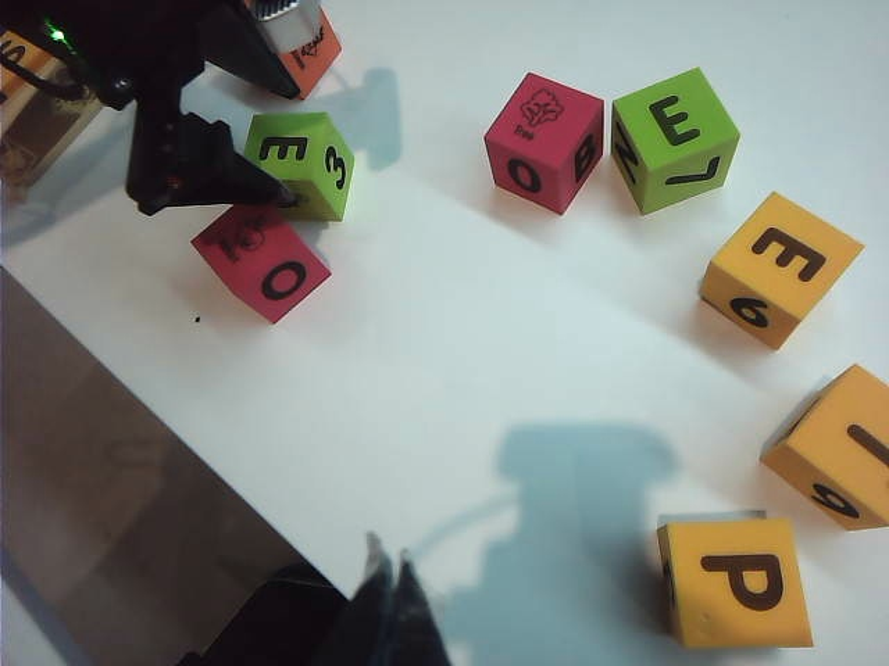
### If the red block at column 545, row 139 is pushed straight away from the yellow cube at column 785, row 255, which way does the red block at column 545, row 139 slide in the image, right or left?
Left.

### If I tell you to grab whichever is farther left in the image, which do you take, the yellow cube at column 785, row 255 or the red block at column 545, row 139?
The red block.

